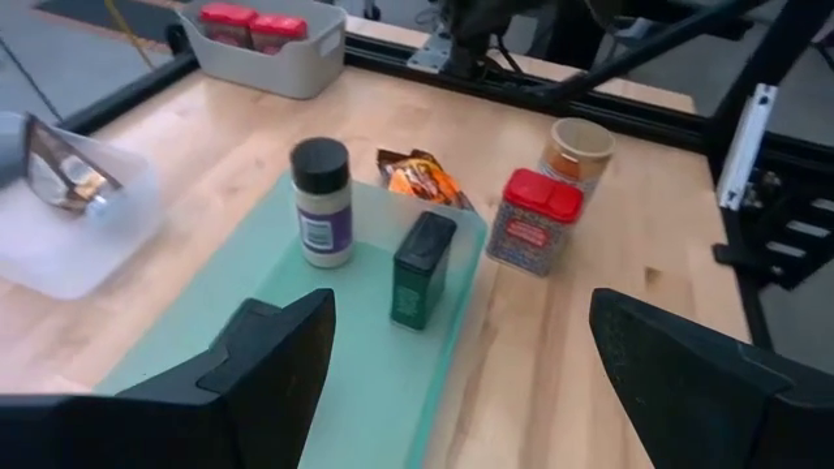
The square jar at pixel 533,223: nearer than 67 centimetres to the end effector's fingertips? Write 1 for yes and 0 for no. 1
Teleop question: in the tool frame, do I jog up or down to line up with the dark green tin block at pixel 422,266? down
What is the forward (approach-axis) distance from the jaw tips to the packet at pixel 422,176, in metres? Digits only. 0.360
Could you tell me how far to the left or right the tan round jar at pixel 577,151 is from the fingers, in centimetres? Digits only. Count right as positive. 12.1
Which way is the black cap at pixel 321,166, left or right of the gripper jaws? left
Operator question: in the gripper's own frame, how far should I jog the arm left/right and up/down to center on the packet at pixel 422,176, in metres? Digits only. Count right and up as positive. [-0.009, -0.039]
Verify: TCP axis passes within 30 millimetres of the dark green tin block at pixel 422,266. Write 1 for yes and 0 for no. 0
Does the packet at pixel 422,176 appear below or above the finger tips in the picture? above
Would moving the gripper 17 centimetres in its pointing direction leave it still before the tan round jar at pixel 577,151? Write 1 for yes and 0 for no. 1
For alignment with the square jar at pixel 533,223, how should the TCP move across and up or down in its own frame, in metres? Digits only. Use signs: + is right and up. [0.086, -0.057]
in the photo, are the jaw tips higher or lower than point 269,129 lower
